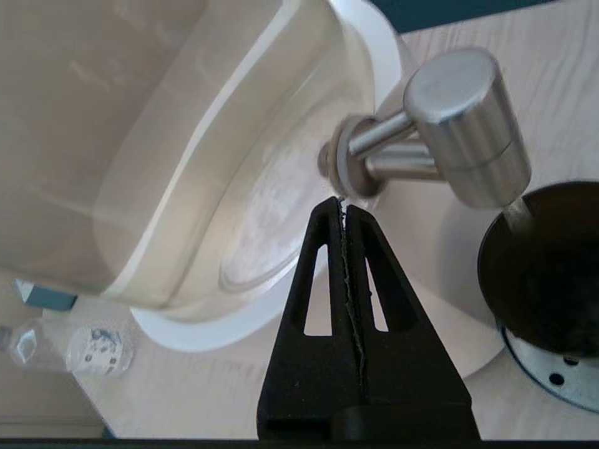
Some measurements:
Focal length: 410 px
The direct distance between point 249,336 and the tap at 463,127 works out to 11 cm.
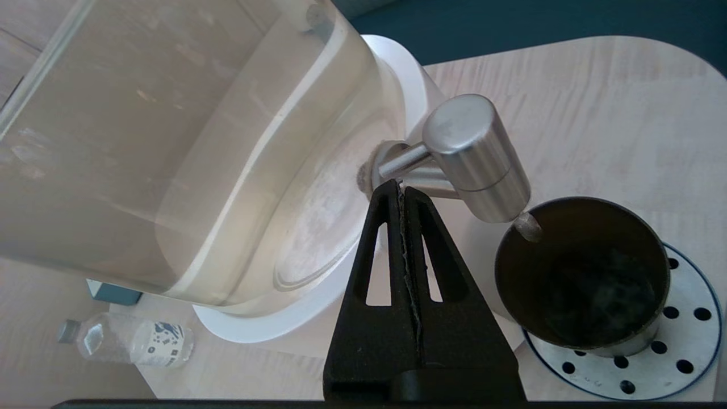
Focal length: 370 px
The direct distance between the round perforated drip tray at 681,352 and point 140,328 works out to 65 cm.
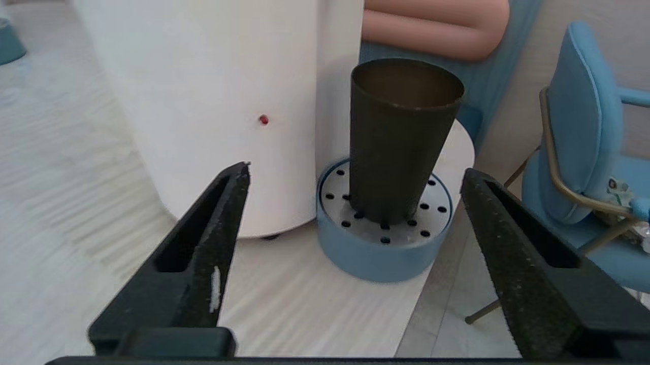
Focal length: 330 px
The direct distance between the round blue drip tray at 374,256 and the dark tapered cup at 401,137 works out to 10 cm.
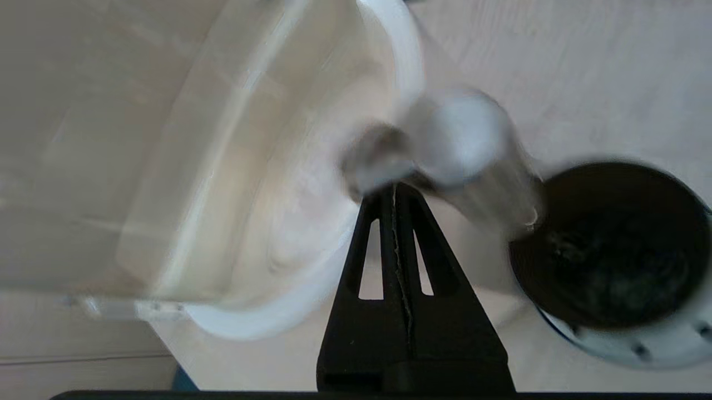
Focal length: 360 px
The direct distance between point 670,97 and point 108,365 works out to 136 cm.
